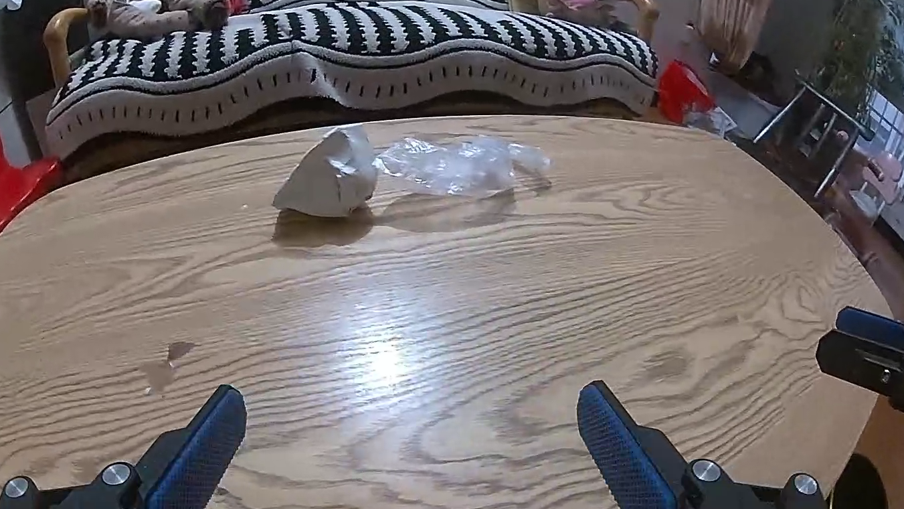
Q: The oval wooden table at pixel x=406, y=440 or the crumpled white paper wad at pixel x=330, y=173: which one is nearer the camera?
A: oval wooden table
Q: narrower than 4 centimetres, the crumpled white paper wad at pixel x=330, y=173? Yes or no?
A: no
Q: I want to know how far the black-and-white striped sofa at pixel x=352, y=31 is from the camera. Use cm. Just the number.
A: 78.4
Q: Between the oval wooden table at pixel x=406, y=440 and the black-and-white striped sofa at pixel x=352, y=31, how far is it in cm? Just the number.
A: 85.2
